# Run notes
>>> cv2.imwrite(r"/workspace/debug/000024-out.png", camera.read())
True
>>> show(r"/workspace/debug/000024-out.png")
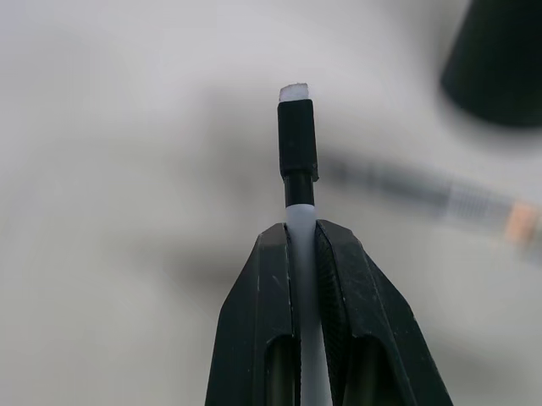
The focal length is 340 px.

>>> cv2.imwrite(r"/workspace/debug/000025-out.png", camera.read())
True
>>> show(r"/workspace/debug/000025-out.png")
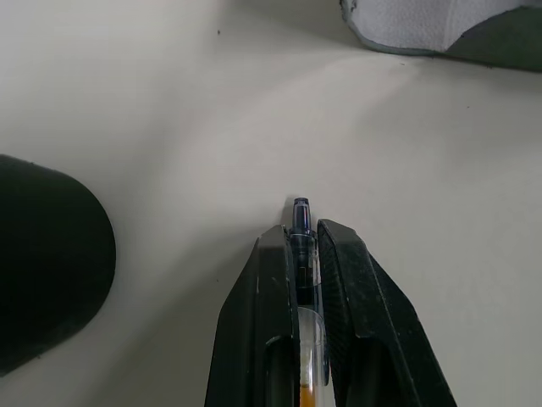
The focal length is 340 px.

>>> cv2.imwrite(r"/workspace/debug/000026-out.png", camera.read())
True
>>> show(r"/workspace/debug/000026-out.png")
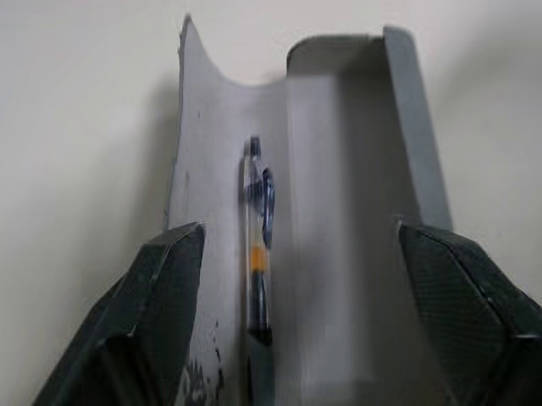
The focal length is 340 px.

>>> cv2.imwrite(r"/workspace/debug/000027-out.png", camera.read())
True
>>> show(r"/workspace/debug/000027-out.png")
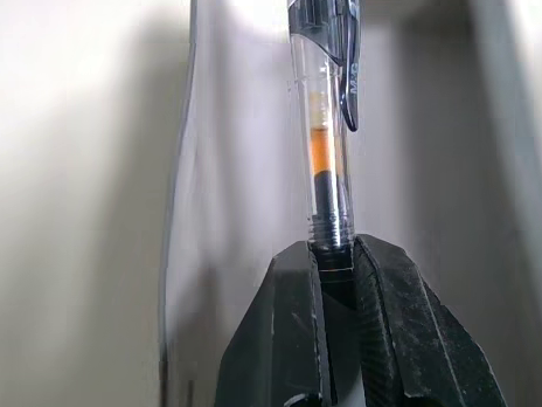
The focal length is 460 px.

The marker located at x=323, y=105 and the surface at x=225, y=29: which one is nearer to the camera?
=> The marker located at x=323, y=105
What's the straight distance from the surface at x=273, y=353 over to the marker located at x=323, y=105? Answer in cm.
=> 5.9 cm
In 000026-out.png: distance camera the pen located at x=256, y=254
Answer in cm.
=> 14.3 cm
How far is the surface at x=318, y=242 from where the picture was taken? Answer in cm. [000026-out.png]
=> 14.7 cm
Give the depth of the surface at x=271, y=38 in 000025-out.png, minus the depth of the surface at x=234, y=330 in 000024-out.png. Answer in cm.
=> 5.3 cm
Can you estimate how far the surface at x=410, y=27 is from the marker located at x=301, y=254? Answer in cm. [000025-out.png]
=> 8.1 cm
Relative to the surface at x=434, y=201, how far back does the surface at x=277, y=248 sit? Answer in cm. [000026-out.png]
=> 3.0 cm
